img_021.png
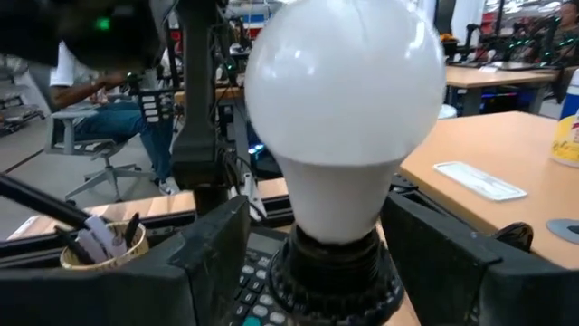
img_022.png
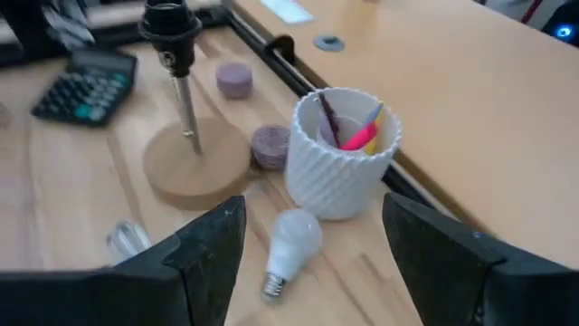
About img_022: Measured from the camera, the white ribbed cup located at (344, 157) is 0.288 m away.
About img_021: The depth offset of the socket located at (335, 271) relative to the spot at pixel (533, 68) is -2.329 m.
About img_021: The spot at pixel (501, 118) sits 1.070 m from the camera.
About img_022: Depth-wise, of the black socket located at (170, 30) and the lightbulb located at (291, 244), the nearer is the black socket.
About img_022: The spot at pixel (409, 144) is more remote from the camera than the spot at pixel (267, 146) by 0.086 m.
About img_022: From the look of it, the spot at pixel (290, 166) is 0.348 m from the camera.
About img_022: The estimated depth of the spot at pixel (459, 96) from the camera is 0.589 m.
